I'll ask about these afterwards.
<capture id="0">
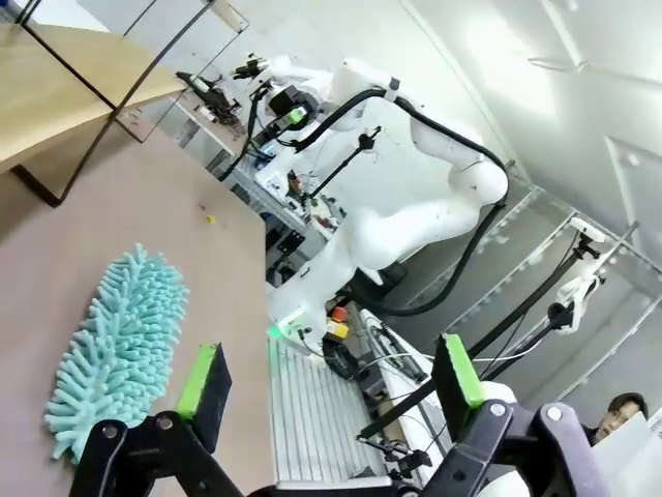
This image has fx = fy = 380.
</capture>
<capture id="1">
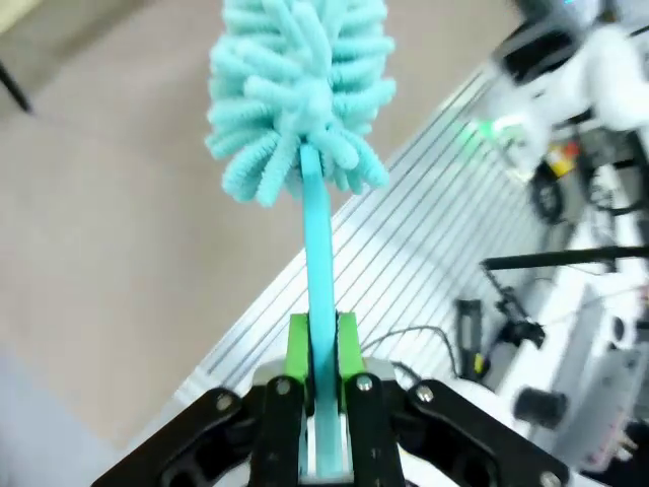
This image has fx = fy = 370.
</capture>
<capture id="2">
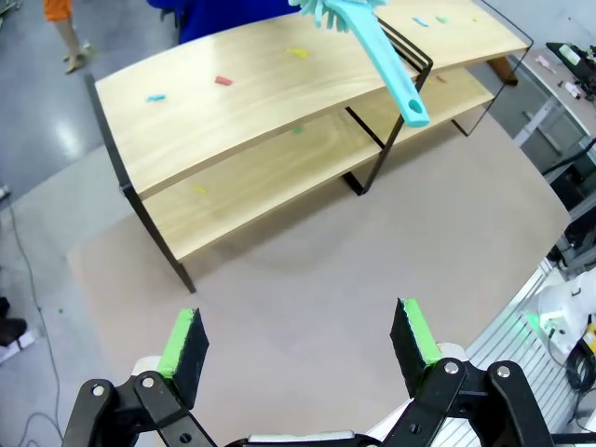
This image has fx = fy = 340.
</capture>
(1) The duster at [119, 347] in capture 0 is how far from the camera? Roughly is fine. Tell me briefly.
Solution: Its depth is about 0.3 metres.
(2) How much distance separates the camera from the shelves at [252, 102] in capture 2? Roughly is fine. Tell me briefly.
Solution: Around 0.4 metres.
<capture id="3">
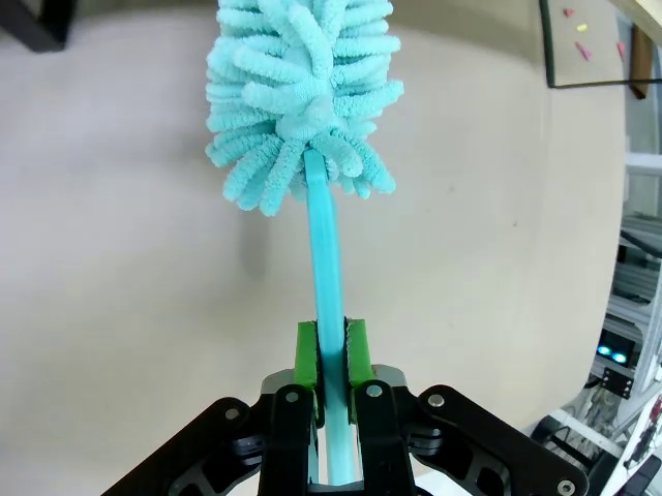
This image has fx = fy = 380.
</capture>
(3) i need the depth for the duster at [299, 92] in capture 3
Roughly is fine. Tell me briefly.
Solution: Somewhere near 0.1 metres.
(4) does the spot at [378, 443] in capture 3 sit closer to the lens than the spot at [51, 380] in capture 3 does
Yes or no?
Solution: Yes
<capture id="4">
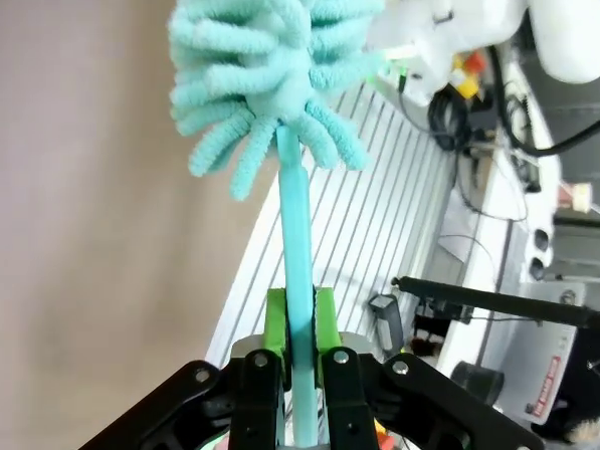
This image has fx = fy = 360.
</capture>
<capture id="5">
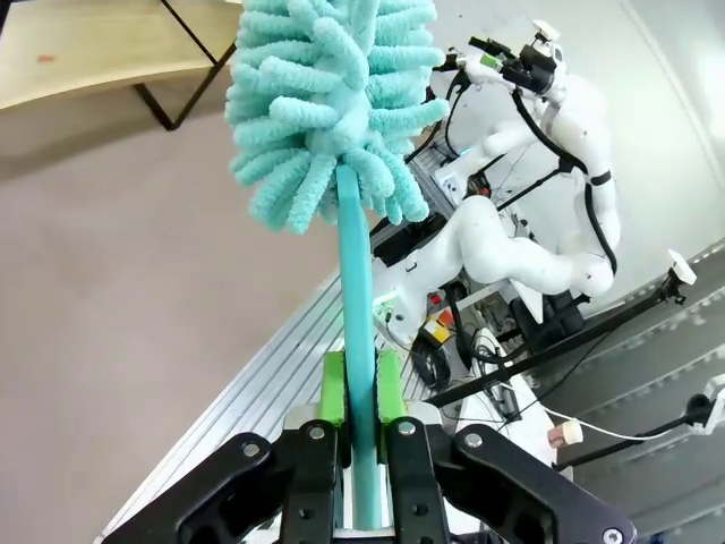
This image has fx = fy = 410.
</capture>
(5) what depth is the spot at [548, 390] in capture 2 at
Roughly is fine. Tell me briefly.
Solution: 0.7 metres.
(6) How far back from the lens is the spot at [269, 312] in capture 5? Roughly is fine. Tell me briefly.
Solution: Somewhere near 0.6 metres.
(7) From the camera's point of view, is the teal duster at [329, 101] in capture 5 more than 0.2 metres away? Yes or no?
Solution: No
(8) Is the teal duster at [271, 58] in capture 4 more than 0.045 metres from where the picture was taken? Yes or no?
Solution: Yes
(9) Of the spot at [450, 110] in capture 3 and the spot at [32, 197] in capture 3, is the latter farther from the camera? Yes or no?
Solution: No
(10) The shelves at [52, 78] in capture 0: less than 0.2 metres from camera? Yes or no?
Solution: No
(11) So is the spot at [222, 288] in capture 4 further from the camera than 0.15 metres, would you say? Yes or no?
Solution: Yes
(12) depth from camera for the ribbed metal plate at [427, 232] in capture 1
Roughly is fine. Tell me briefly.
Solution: About 0.7 metres.
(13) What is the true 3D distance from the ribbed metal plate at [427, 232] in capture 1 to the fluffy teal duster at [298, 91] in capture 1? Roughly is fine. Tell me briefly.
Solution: Roughly 0.7 metres.
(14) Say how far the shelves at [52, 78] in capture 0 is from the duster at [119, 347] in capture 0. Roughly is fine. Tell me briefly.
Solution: That's roughly 0.3 metres.
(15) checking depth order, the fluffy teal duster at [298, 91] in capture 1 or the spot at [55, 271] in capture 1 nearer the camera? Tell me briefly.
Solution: That would be the fluffy teal duster at [298, 91] in capture 1.
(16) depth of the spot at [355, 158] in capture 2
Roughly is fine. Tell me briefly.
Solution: About 0.6 metres.
